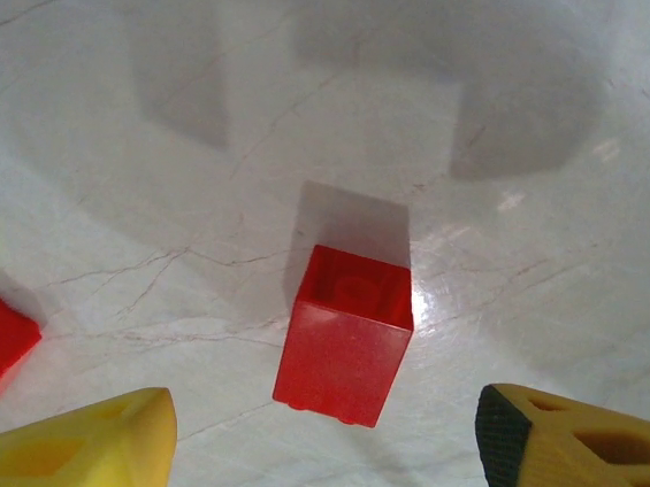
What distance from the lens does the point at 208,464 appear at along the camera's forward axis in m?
0.200

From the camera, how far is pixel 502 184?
0.127 metres

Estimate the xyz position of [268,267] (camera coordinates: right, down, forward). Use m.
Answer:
(-0.019, 0.008, 0.150)

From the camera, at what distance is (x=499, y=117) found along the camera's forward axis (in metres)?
0.120

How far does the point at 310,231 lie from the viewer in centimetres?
14.2

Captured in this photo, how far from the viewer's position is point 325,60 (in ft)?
0.392

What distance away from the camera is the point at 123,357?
178mm

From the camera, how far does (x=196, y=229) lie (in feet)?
0.484

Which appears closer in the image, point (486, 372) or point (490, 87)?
point (490, 87)

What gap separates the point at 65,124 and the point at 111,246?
1.67 inches

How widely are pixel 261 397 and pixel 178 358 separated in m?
0.036

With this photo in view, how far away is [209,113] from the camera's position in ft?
0.426

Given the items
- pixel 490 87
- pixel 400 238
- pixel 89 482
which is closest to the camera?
pixel 89 482

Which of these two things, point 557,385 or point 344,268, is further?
point 557,385

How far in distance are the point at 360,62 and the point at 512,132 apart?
0.147 ft

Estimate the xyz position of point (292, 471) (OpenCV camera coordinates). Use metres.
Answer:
(-0.014, 0.098, 0.193)

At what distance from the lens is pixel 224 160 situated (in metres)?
0.136

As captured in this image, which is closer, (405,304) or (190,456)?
(405,304)

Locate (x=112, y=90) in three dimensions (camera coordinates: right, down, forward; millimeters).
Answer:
(-63, -45, 131)

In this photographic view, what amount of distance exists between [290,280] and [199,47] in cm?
7.6

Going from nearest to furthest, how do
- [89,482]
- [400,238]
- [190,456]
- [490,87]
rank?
[89,482] → [490,87] → [400,238] → [190,456]

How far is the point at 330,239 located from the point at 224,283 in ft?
0.135

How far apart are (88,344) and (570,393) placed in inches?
7.09
